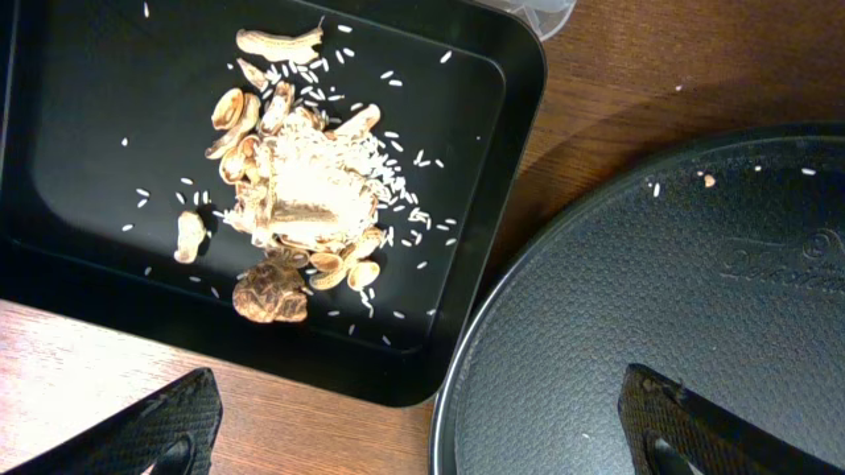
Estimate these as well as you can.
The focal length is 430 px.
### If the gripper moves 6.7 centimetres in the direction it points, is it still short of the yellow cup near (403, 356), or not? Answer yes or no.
I can't answer that: there isn't a yellow cup in the photo.

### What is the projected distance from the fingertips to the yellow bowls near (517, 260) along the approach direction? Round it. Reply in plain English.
I can't tell, because I don't see any yellow bowls.

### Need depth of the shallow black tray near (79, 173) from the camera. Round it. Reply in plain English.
Close to 23 centimetres.

